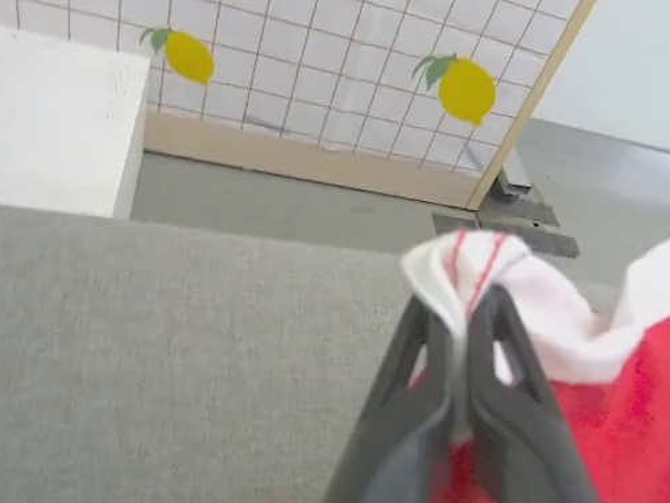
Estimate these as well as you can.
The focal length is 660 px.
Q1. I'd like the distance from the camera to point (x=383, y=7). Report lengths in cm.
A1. 73.7 centimeters.

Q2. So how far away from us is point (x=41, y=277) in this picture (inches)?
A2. 12.1 inches.

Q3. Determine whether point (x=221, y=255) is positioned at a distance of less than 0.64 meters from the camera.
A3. Yep.

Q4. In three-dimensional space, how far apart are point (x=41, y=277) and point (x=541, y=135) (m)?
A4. 0.964 meters.

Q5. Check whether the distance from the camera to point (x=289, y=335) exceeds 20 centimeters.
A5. Yep.

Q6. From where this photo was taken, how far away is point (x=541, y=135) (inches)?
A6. 43.8 inches.

